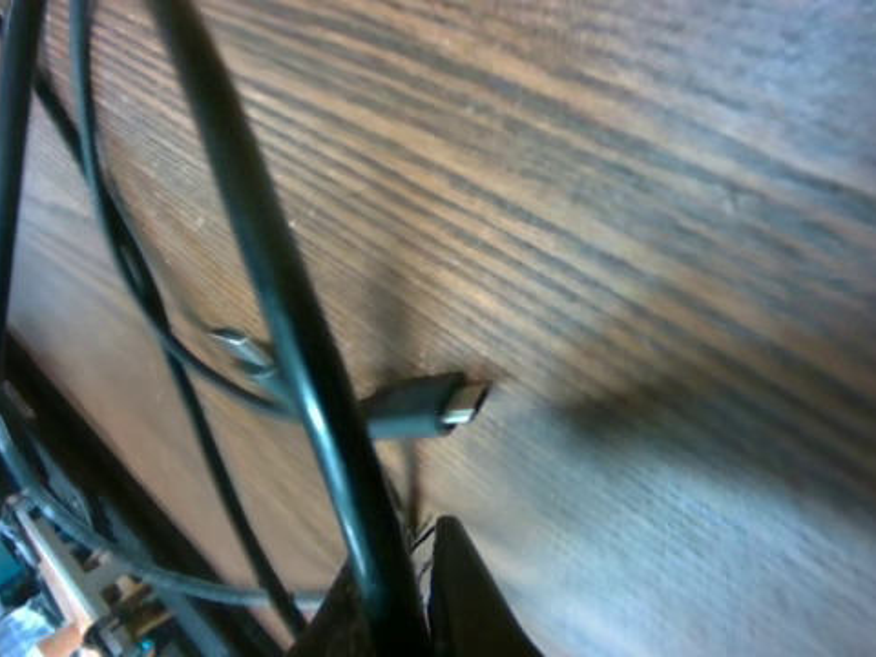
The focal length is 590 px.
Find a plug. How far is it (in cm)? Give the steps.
Position in the image: (417, 409)
Endpoints: (423, 376), (431, 436)
Size in the image = sqrt((431 - 423)**2 + (436 - 376)**2) = 61 px
Physical size ~ 1.2 cm
Depth = focal length * physical size / size in the image = 590 * 1.2 / 61 = 11.6 cm
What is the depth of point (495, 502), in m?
0.124
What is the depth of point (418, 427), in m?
0.121
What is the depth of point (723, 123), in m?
0.066
